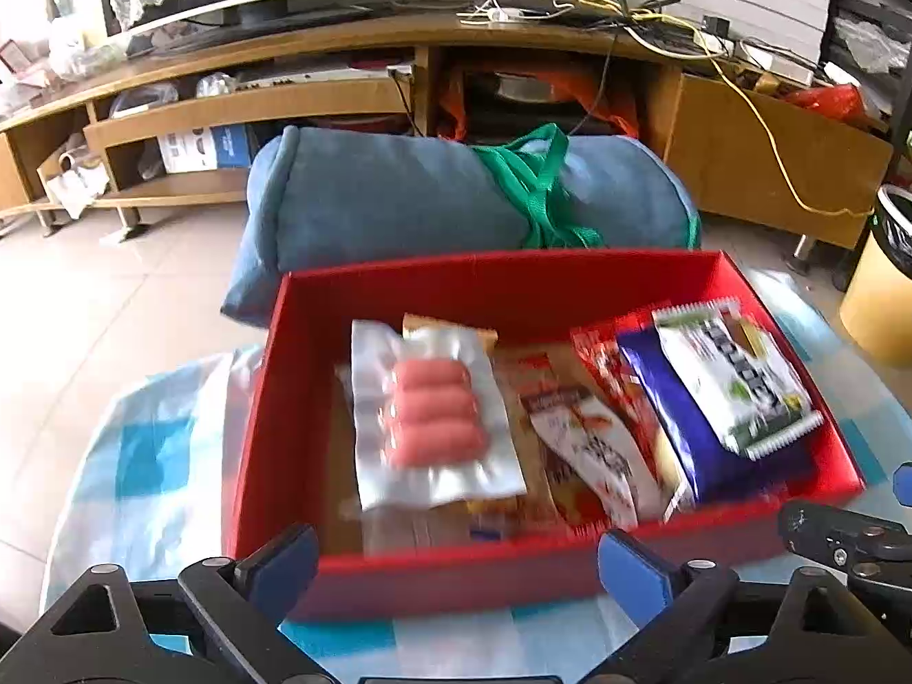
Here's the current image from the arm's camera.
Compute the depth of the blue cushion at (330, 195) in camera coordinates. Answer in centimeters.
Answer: 30.0 centimeters
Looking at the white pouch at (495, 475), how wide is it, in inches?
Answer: 2.7 inches
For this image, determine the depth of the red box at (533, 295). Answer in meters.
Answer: 0.308 meters
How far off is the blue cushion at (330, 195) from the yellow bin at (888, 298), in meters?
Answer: 0.915 meters
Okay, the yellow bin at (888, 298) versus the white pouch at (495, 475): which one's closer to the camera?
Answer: The white pouch
